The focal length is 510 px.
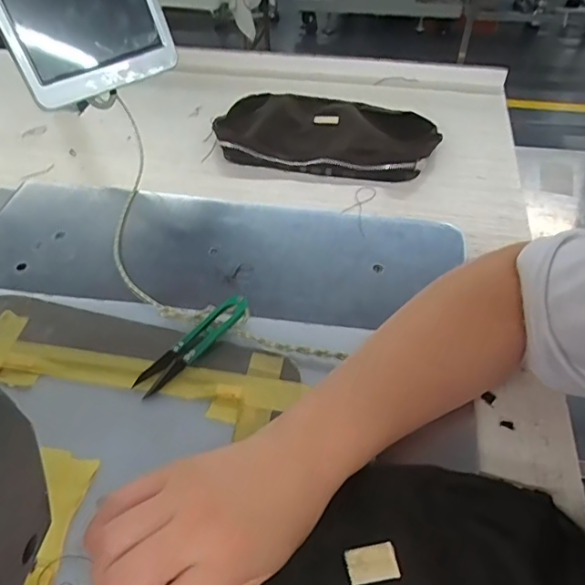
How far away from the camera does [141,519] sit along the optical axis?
23.1 centimetres

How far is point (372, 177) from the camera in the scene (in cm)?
55.5

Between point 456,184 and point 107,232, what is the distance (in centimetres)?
36.3

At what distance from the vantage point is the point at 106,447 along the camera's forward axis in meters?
0.348

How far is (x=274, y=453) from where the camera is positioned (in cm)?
28.3

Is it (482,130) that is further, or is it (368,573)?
(482,130)

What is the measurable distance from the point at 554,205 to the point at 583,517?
65.0cm

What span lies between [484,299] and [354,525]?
16.5 centimetres

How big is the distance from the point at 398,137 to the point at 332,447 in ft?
1.399

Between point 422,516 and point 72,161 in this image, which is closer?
point 422,516

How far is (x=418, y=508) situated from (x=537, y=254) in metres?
0.179

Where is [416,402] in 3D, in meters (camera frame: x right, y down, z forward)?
(0.080, 0.071, 0.330)

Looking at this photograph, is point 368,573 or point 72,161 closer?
point 368,573

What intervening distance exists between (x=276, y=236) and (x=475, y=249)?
18.9cm

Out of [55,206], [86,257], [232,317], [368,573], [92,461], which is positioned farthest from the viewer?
[55,206]

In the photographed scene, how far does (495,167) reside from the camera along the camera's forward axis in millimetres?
573

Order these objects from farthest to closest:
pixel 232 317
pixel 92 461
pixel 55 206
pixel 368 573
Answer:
pixel 55 206 > pixel 232 317 > pixel 92 461 > pixel 368 573

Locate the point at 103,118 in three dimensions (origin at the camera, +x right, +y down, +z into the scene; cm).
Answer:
(-23.8, -21.8, 64.5)

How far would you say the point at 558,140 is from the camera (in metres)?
2.094

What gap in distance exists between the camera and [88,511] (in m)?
0.323

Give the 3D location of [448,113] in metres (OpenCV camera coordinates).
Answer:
(0.200, -0.229, 0.656)

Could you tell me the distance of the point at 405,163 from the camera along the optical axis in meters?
0.553

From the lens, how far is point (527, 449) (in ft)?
1.166
